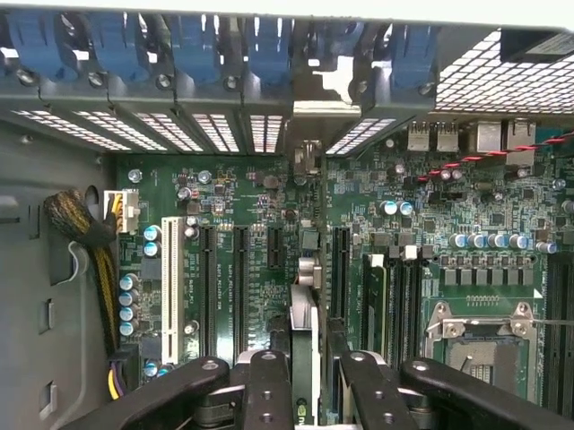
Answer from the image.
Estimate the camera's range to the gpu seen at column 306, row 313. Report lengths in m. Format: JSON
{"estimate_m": 0.140}

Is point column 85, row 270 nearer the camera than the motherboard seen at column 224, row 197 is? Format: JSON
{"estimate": true}

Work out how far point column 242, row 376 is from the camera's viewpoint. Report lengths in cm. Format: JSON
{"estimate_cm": 10.0}

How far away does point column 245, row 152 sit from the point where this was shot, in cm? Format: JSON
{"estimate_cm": 20.4}

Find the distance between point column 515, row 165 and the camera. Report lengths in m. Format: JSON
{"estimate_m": 0.201}

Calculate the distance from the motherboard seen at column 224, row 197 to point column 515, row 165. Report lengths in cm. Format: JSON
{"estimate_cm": 17.1}

